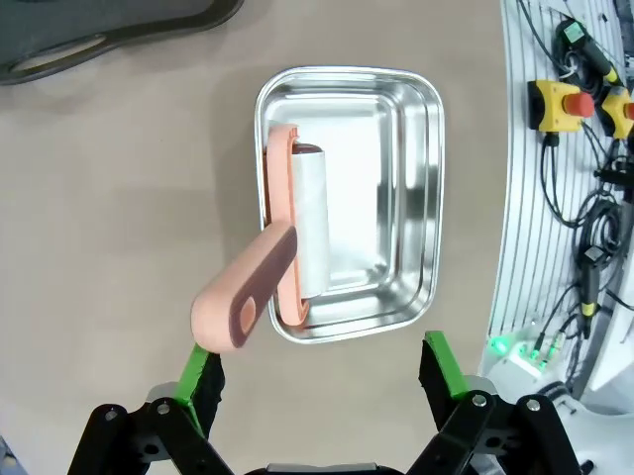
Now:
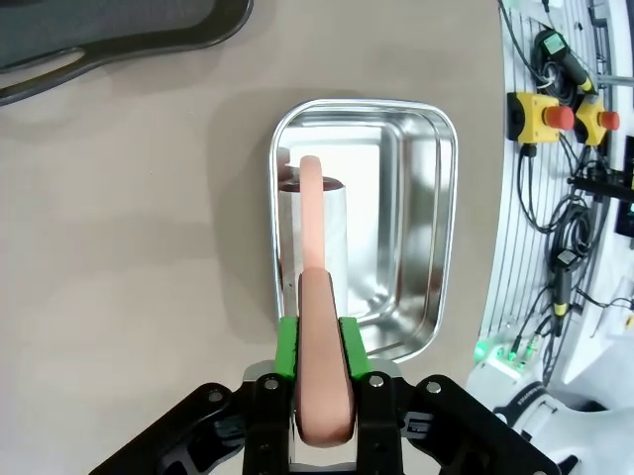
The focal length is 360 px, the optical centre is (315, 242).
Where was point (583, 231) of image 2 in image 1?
[613, 228]
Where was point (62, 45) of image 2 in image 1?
[87, 31]
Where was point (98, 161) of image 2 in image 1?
[116, 129]
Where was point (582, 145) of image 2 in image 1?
[611, 139]
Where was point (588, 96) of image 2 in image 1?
[615, 88]
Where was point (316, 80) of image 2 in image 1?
[312, 58]
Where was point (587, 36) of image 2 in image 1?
[613, 28]
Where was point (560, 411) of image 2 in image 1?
[579, 412]
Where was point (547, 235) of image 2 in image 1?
[574, 229]
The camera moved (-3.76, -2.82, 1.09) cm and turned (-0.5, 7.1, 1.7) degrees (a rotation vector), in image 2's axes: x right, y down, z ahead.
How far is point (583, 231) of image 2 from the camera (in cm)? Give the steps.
Match in image 1: (613, 228)
Lens distortion: too large to triangulate
Depth: about 65.4 cm
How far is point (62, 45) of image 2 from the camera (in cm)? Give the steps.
Match in image 1: (87, 31)
Lens distortion: too large to triangulate
Depth: about 15.7 cm
